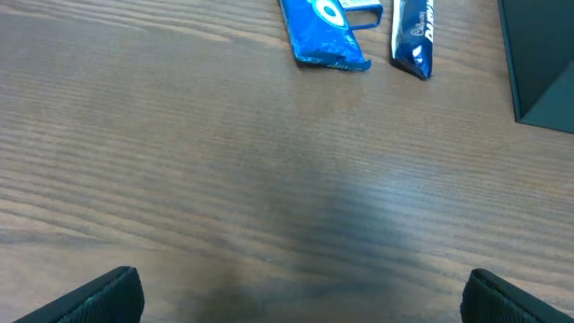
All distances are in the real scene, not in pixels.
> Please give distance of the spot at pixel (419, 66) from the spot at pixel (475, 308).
21.3 cm
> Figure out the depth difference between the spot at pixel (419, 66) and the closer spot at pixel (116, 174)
3.7 cm
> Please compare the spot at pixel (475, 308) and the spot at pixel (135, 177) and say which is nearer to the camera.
the spot at pixel (475, 308)
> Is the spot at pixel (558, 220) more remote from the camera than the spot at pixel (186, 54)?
no
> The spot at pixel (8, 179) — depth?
22.2 cm
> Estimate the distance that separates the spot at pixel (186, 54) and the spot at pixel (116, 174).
11.7 cm
